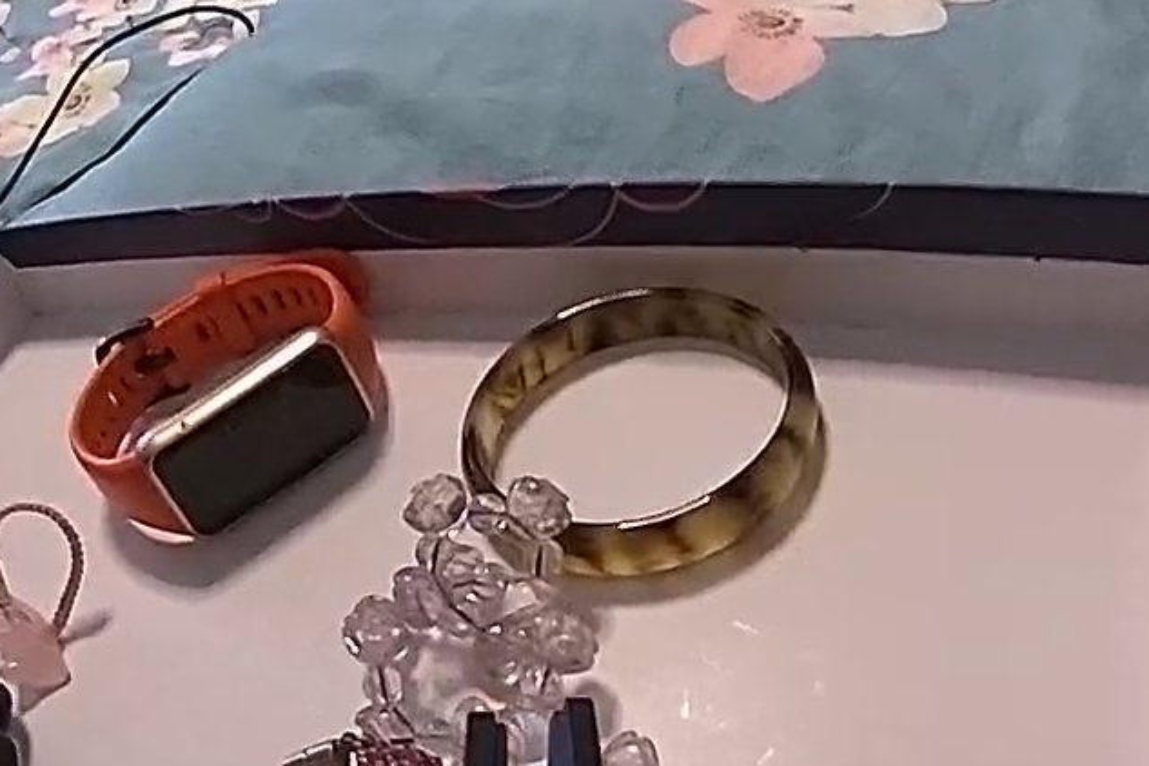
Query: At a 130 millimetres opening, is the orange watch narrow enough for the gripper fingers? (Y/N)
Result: Y
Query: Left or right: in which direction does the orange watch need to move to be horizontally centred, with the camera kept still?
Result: Right
